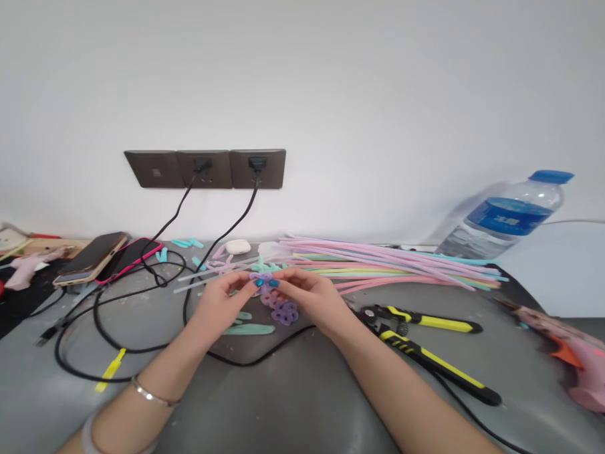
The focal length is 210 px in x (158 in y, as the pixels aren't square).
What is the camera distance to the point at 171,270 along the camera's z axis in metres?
0.36

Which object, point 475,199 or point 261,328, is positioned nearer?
point 261,328

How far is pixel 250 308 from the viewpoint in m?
0.32

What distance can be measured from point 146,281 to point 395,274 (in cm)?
44.8

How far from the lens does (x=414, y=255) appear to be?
0.41 metres

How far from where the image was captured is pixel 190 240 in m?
0.43

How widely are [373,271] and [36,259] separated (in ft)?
2.23

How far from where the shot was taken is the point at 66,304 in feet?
0.87

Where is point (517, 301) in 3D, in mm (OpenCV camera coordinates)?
(319, 154, 434)

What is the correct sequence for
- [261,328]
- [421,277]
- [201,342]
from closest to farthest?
[201,342]
[261,328]
[421,277]

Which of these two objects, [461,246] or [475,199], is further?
[461,246]

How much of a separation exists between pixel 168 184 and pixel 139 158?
0.07 metres

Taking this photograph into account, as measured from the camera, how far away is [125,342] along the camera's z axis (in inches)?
9.36

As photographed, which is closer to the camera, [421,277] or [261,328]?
[261,328]

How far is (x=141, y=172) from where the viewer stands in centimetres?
28.9

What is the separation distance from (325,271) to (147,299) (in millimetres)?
319

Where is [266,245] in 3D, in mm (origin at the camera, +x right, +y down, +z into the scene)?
(-77, 53, 434)

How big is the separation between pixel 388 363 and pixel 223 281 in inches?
8.34

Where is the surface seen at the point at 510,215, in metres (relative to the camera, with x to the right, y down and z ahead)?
(0.274, -0.022, 0.383)

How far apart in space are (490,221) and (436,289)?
160 millimetres

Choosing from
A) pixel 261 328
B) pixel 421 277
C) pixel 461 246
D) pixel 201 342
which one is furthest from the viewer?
pixel 461 246

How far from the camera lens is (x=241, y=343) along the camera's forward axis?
0.914ft

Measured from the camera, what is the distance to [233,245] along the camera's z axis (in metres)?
0.41
